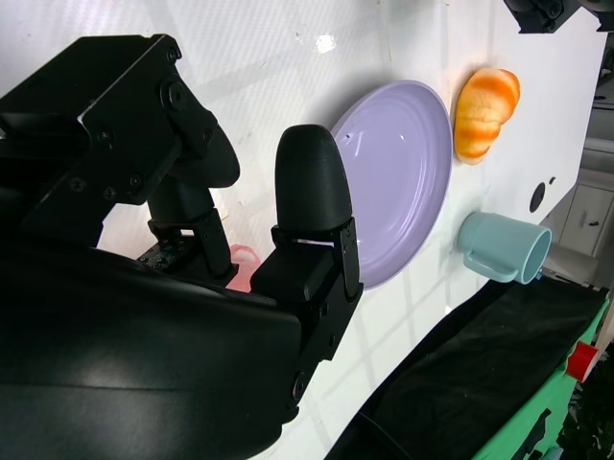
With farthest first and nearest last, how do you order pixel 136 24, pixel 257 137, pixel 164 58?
pixel 257 137, pixel 136 24, pixel 164 58

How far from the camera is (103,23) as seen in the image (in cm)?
18.5

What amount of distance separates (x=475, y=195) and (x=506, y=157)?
8.3 cm

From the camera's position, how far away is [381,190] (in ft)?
1.232

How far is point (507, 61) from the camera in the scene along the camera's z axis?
45.6 centimetres

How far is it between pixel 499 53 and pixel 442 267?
10.89 inches

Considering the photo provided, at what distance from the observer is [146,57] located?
0.082m

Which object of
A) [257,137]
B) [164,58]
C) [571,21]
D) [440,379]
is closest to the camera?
[164,58]

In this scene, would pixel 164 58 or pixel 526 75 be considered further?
pixel 526 75

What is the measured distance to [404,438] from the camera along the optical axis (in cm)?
75.6

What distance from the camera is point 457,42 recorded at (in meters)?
0.378

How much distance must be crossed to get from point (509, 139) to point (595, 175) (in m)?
1.716

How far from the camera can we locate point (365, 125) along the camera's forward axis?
322mm

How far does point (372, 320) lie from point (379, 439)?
1.471 ft

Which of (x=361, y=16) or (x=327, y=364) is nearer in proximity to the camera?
(x=361, y=16)

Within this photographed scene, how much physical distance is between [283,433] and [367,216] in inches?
9.99

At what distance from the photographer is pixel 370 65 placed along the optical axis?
12.30 inches

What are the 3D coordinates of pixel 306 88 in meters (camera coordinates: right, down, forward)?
(-0.002, -0.109, 0.285)

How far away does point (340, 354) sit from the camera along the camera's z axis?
42.9cm

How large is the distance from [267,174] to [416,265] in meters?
0.265

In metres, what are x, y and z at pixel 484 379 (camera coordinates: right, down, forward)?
(0.387, 0.325, 0.833)

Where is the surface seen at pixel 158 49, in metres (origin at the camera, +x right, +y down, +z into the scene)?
(-0.034, -0.042, 0.085)
